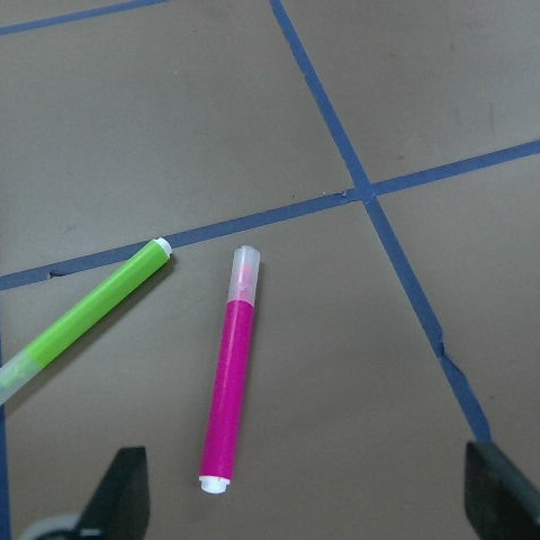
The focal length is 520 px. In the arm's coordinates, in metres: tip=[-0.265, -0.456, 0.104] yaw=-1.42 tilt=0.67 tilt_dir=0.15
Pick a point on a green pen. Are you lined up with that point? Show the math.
Green pen: pixel (70, 326)
Where the gripper would land if it went straight down: (292, 507)
Gap right in the picture ~ -0.118 m
Gap up in the picture ~ 0.091 m
Picture right, in the arm's axes = (cos(yaw), sin(yaw)) = (cos(-1.42), sin(-1.42)) = (0.150, -0.989)
Picture up, in the arm's axes = (-sin(yaw), cos(yaw)) = (0.989, 0.150)
Move = gap right * picture right + gap up * picture up = -0.118 * (0.150, -0.989) + 0.091 * (0.989, 0.150) = (0.072, 0.130) m
New position = tip + move = (-0.265, -0.456) + (0.072, 0.130) = (-0.193, -0.326) m
Distance to move = sqrt(0.072**2 + 0.130**2) = 0.149 m
Lined up (within 0.02 m)? 0.149 >= 0.02, so no
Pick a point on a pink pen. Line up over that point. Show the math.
Pink pen: pixel (228, 371)
Where the gripper would land if it went straight down: (292, 507)
Gap right in the picture ~ -0.031 m
Gap up in the picture ~ 0.064 m
Picture right, in the arm's axes = (cos(yaw), sin(yaw)) = (cos(-1.42), sin(-1.42)) = (0.150, -0.989)
Picture up, in the arm's axes = (-sin(yaw), cos(yaw)) = (0.989, 0.150)
Move = gap right * picture right + gap up * picture up = -0.031 * (0.150, -0.989) + 0.064 * (0.989, 0.150) = (0.059, 0.040) m
New position = tip + move = (-0.265, -0.456) + (0.059, 0.040) = (-0.206, -0.416) m
Distance to move = sqrt(0.059**2 + 0.040**2) = 0.071 m
Lined up already (within 0.02 m)? 0.071 >= 0.02, so no
